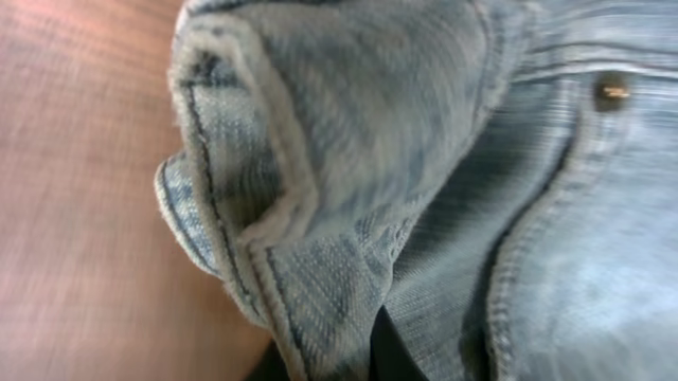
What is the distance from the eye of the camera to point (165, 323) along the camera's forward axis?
96 mm

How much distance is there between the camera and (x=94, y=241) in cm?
8.4

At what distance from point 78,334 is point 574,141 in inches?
6.92

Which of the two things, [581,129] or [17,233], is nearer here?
[17,233]

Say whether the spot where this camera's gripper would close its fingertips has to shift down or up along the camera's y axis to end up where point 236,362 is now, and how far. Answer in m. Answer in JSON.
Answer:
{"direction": "down", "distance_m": 0.019}

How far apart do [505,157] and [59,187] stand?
0.135m

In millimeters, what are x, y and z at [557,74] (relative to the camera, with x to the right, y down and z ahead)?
(81, -43, 126)

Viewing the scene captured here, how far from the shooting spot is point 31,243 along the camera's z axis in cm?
8.0

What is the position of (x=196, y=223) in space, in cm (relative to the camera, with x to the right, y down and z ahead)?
(-3.7, 0.8, 8.9)

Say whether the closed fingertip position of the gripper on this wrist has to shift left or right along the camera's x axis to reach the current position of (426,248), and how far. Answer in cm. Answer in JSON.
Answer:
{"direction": "right", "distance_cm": 3.1}

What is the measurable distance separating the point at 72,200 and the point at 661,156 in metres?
0.212

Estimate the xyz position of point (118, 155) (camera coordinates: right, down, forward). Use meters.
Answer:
(-0.052, -0.009, 0.081)

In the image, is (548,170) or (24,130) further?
(548,170)

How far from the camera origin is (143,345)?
3.75 inches

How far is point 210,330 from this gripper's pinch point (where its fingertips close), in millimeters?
38

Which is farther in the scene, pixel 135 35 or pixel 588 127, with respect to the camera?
pixel 588 127

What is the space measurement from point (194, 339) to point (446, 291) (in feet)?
0.284

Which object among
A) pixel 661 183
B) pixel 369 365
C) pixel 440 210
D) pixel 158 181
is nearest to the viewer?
pixel 369 365

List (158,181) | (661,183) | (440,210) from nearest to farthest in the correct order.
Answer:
(158,181)
(440,210)
(661,183)

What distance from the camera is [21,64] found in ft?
0.232

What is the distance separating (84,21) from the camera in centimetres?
7.2

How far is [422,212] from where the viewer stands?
11.7 centimetres

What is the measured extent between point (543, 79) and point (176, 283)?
0.140 m

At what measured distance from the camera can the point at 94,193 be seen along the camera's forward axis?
8.1 cm

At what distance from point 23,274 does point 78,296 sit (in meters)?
0.013

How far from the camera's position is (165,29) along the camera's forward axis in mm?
77

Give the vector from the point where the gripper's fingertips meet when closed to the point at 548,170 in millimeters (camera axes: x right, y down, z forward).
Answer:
(82, -42, 37)
